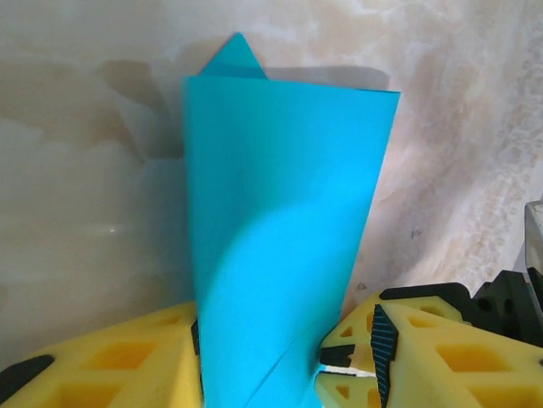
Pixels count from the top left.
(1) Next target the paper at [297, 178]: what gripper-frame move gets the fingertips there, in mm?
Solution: Right: 0 mm, up: 28 mm, forward: 25 mm
